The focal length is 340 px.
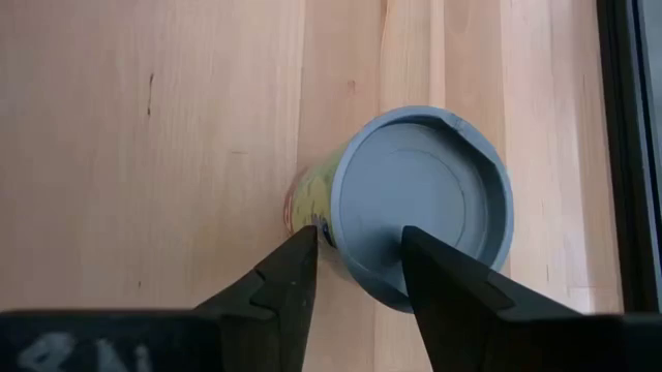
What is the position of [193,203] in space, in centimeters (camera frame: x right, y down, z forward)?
(-6.7, 0.8, 16.2)

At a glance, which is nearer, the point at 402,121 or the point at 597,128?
the point at 402,121

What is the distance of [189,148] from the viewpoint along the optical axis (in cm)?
16.5

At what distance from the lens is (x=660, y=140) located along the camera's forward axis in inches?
9.74

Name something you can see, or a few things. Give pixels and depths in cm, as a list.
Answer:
- pale wooden tabletop (156, 155): 16.0 cm

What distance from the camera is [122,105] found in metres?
0.158

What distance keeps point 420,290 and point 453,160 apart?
0.047 metres

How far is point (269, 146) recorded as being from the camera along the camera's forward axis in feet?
0.580

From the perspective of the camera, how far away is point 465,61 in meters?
0.224

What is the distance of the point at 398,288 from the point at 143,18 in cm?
17.5

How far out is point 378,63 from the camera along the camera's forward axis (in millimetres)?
203

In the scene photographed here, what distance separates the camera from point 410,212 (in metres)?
0.107

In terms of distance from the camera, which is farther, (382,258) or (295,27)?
(295,27)

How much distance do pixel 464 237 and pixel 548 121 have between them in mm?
183

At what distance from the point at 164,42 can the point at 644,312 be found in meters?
0.352

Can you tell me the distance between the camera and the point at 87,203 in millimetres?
149

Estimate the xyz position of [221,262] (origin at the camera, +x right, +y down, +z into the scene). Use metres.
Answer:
(-0.054, 0.038, 0.163)

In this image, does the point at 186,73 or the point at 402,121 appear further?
the point at 186,73
